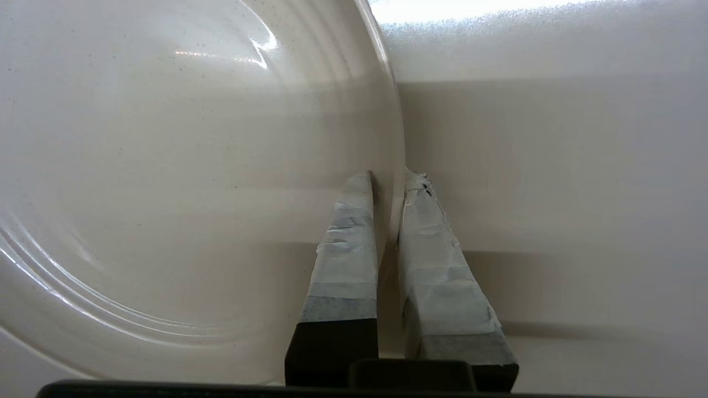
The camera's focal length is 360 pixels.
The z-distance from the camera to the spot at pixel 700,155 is 11.8 centimetres.
